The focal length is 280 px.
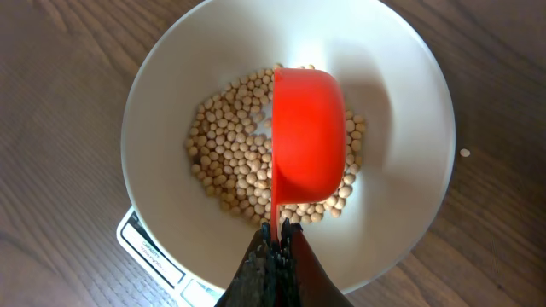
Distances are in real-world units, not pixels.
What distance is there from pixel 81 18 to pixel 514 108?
0.421 meters

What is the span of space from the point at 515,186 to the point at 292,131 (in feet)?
0.709

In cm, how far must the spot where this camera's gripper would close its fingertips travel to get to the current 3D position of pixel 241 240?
8.8

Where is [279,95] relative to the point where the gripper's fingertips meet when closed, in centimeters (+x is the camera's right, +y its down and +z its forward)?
(0.3, -5.5, 0.6)

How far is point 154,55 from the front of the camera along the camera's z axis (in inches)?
6.05

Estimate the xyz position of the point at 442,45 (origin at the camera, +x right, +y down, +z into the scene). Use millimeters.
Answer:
(147, -91, 235)

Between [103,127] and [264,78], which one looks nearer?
[264,78]

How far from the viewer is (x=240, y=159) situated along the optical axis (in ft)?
0.642

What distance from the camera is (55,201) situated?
0.866 feet

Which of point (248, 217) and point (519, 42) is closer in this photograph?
point (248, 217)

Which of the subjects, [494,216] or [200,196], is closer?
[200,196]

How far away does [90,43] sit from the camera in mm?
288

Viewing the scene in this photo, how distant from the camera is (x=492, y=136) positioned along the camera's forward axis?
218 mm

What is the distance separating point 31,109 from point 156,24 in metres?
0.158

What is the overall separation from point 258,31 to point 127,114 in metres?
0.095

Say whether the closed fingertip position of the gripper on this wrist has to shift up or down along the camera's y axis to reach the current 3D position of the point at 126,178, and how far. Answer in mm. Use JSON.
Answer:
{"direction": "up", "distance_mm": 21}

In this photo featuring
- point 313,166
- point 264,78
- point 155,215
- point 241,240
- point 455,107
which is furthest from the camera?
point 455,107

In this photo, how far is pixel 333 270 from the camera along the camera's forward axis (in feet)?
0.451

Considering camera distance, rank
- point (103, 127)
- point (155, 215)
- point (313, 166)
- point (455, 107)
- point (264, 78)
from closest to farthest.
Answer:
point (313, 166) < point (155, 215) < point (264, 78) < point (455, 107) < point (103, 127)

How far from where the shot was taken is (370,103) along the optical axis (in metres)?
0.181

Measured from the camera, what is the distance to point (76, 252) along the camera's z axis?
25.2 centimetres

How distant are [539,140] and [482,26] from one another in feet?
0.342

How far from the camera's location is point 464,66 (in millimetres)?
230

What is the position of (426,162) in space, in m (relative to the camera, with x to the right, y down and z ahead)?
(0.076, 0.005, 0.135)

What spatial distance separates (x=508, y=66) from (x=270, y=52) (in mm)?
198

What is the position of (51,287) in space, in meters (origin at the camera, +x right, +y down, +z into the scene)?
(-0.200, 0.124, 0.251)

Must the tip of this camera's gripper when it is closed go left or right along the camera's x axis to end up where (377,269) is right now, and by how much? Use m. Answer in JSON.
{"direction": "right", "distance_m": 0.047}
